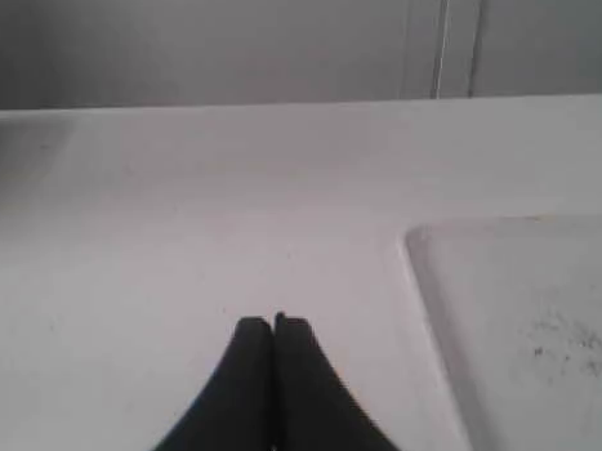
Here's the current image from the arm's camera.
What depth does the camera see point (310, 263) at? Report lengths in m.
0.463 m
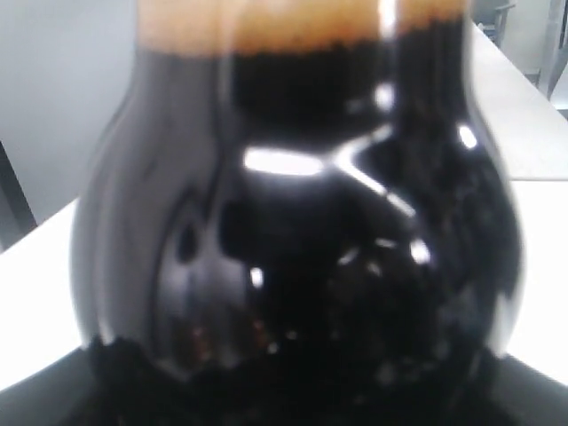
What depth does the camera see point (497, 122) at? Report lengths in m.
0.661 m
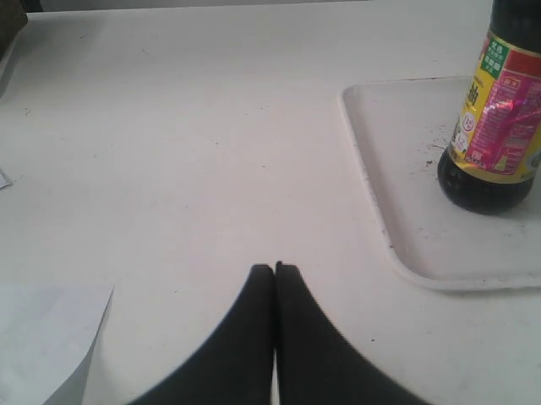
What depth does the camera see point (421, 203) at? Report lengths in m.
0.330 m
